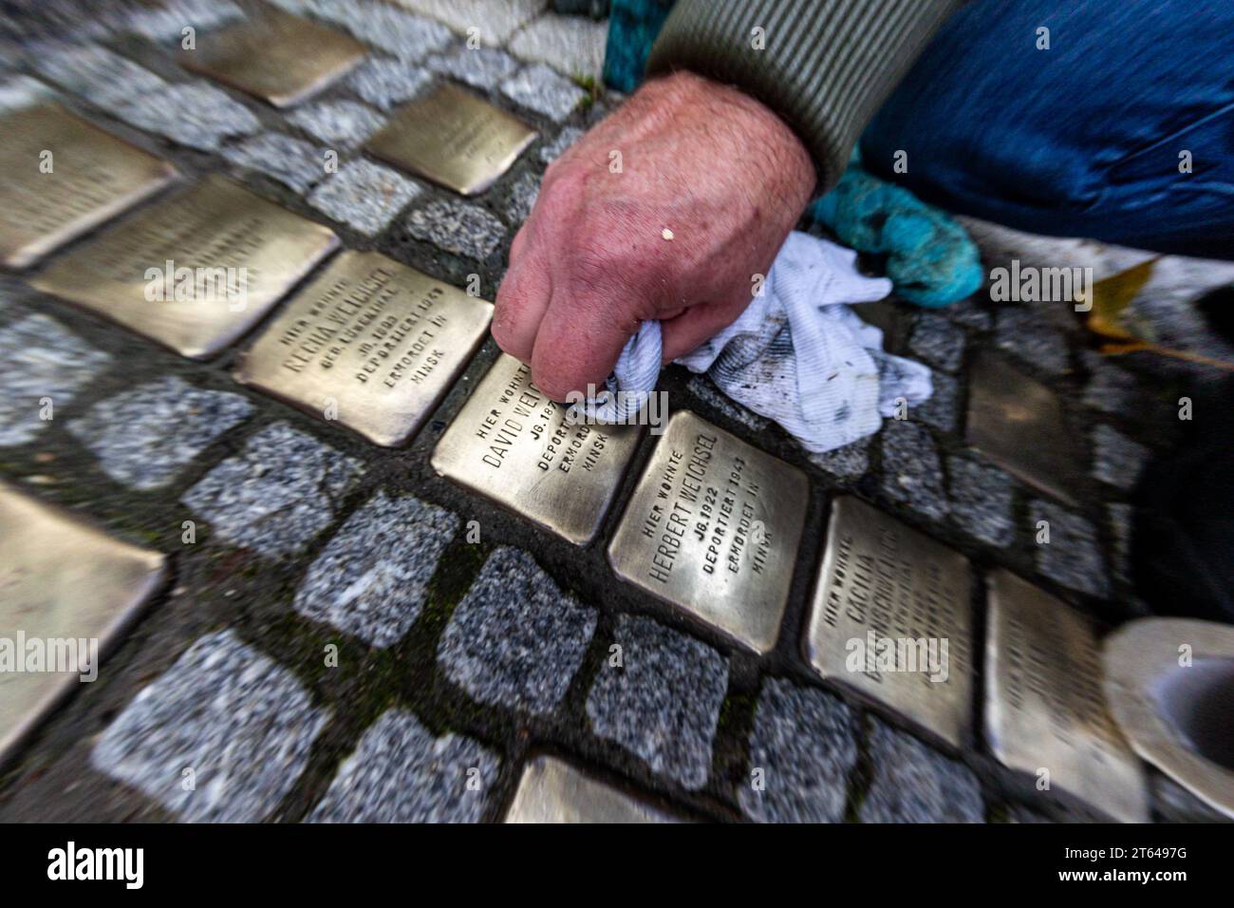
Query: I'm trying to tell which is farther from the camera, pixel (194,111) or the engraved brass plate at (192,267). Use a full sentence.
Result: Of the two, pixel (194,111) and the engraved brass plate at (192,267), the farther is pixel (194,111).
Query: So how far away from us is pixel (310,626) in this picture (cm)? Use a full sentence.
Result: Pixel (310,626) appears at a camera distance of 22.1 centimetres.
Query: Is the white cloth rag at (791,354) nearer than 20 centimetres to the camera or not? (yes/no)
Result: no
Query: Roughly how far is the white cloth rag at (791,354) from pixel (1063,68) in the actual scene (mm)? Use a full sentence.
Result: The distance separating the white cloth rag at (791,354) and pixel (1063,68) is roughly 184 millimetres.
